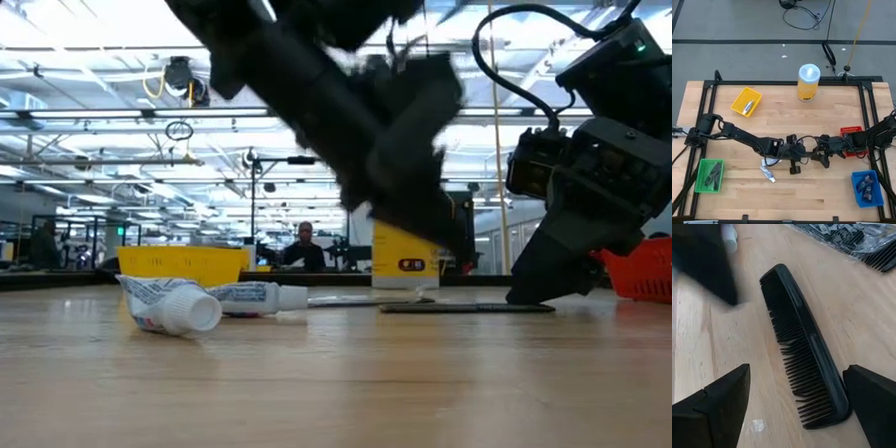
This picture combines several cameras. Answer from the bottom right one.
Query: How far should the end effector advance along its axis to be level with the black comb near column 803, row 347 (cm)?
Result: 2.1
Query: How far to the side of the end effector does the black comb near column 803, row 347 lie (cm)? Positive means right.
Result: +0.6
